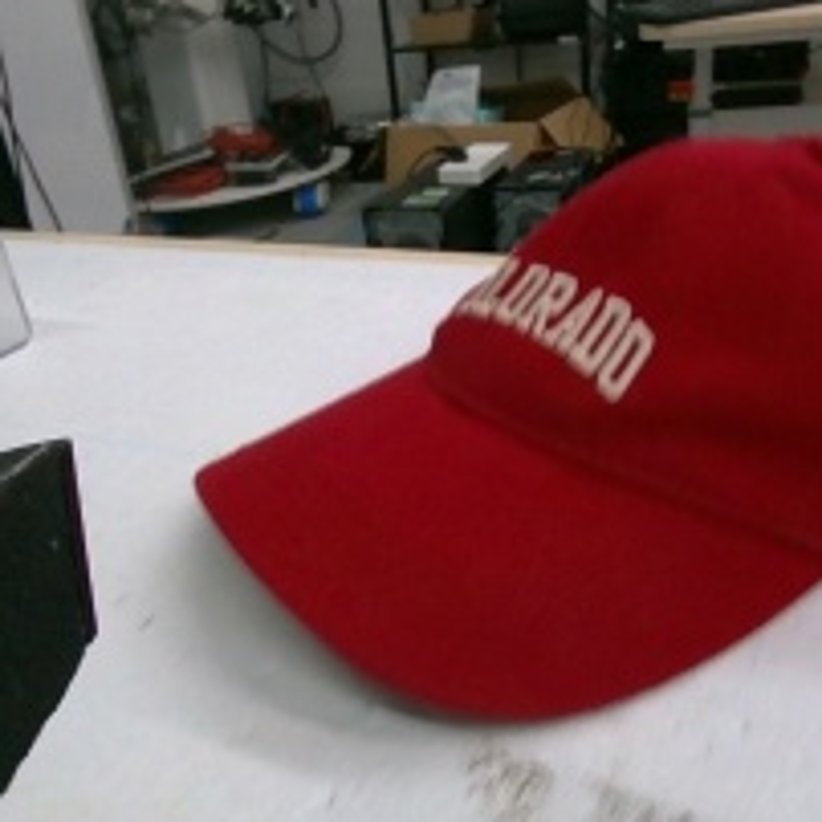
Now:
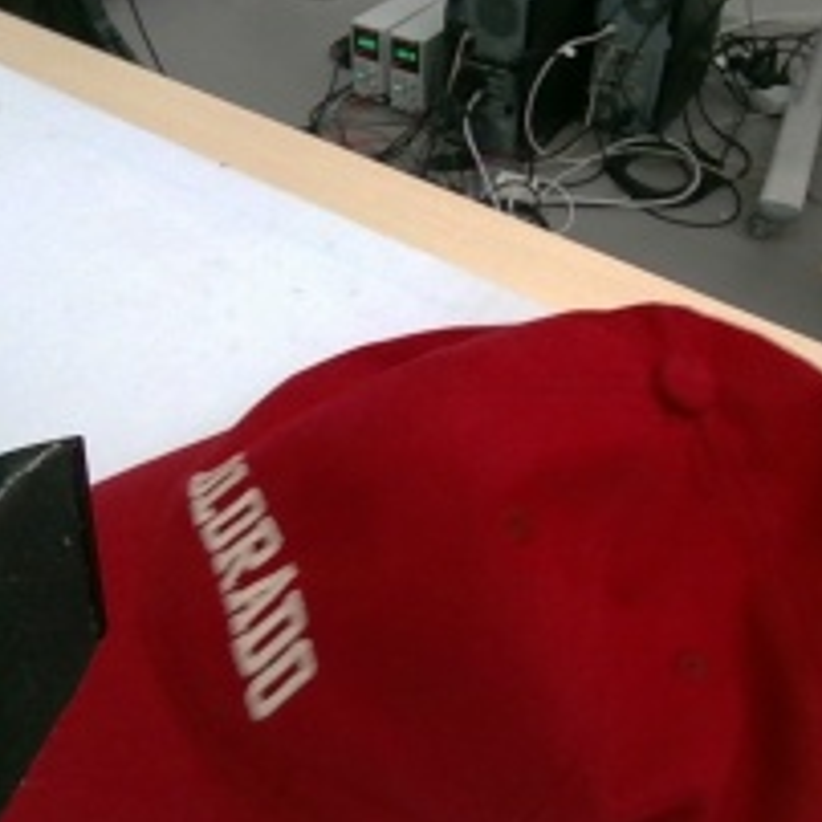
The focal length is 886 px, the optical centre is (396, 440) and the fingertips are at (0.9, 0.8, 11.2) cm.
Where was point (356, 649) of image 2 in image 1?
[684, 314]
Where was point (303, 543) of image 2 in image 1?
[601, 272]
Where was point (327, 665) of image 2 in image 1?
[664, 334]
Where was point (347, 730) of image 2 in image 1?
[700, 376]
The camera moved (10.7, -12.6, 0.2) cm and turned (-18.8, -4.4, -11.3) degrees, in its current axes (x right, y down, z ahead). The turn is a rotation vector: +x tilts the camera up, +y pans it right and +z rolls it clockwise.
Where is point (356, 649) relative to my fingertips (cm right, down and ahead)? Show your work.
Match in image 1: (684, 314)
Lens distortion: small
Corrected for the turn = (684, 314) rotated by (18.8, 4.4, 11.3) degrees = (848, 61)
Parallax in y = 61 - 649 = -588 px
Pixels from centre = 61 - 440 = -379 px
Depth = (focal length * move down - pixels from centre * move ahead) / parallax = (886 * (-12.6) - (-379) * 0.2) / (-588) = (-11163.6 - (-75.8)) / (-588) = -11087.8 / (-588) = 18.9 cm
Right of the camera = (x - centre x) * depth / focal length = (356 - 396) * 18.9 / 886 = -0.9 cm
Down from the camera = (y - centre y) * depth / focal length = (649 - 440) * 18.9 / 886 = 4.5 cm
Offset = (right, down, depth) - fingertips = (-0.9, 4.5, 18.9) - (0.9, 0.8, 11.2) = (-1.8, 3.7, 7.7) cm
Between the fingers? no
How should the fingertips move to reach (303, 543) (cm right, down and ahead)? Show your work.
Match in image 1: (601, 272)
Lens distortion: small
Corrected for the turn = (601, 272) rotated by (18.8, 4.4, 11.3) degrees = (769, -8)
Parallax in y = -8 - 543 = -551 px
Pixels from centre = -8 - 440 = -448 px
Depth = (focal length * move down - pixels from centre * move ahead) / parallax = (886 * (-12.6) - (-448) * 0.2) / (-551) = (-11163.6 - (-89.6)) / (-551) = -11074 / (-551) = 20.1 cm
Right of the camera = (x - centre x) * depth / focal length = (303 - 396) * 20.1 / 886 = -2.1 cm
Down from the camera = (y - centre y) * depth / focal length = (543 - 440) * 20.1 / 886 = 2.3 cm
Offset = (right, down, depth) - fingertips = (-2.1, 2.3, 20.1) - (0.9, 0.8, 11.2) = (-3.0, 1.5, 8.9) cm
Between the fingers? no
